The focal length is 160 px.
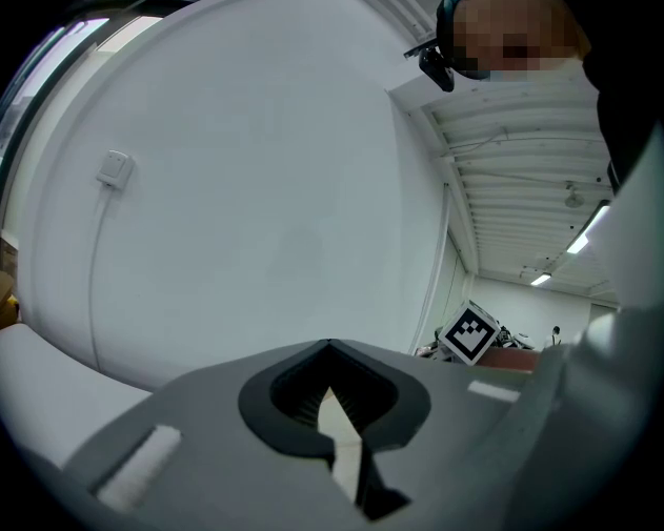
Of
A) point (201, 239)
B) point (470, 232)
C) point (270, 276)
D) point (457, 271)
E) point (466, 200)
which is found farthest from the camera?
point (457, 271)

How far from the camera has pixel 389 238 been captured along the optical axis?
0.812 m

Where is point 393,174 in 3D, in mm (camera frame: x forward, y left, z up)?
(773, -336, 505)

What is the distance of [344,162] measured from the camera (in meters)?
0.567

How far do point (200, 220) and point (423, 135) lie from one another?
60.56 inches

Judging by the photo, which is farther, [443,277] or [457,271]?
[457,271]

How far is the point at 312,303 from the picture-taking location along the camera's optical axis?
561 mm

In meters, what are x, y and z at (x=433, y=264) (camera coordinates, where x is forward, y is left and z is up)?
(1.329, -0.935, 0.010)

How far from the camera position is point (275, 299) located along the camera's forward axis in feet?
1.559

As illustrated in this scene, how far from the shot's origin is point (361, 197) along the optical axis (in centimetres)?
64.6

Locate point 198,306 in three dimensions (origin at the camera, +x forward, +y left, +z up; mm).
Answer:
(341, 354, -109)

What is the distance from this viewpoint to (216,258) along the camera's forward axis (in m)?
0.360

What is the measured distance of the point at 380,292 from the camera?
0.824 metres

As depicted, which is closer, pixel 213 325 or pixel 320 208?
pixel 213 325

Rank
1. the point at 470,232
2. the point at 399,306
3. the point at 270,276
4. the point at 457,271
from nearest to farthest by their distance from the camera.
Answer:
the point at 270,276 → the point at 399,306 → the point at 470,232 → the point at 457,271

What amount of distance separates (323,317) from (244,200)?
19.15 inches

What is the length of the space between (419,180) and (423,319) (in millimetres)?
1170

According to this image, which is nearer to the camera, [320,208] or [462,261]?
[320,208]

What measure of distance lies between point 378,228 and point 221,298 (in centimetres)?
69.2

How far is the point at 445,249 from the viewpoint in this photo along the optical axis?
213.5cm

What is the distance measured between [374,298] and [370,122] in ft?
2.971

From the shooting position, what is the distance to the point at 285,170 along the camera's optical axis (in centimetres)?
43.7

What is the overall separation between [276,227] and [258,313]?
0.267 metres
